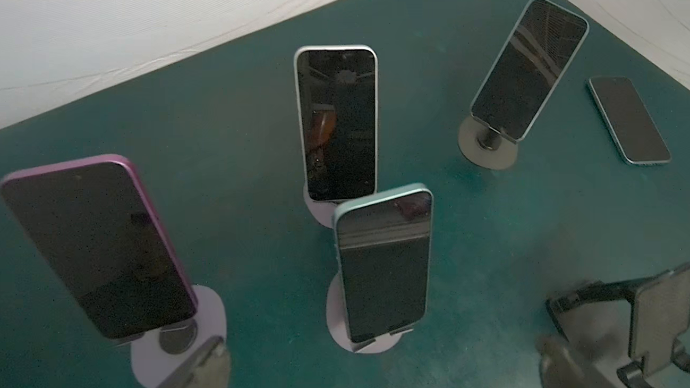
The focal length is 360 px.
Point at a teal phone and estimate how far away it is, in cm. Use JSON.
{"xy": [384, 262], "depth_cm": 26.1}
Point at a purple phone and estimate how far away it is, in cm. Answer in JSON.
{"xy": [97, 246], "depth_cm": 23.6}
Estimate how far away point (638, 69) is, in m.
0.59
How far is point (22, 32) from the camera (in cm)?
38.2
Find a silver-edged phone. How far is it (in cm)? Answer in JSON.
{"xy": [336, 125], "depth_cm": 32.7}
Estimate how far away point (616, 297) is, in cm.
32.0
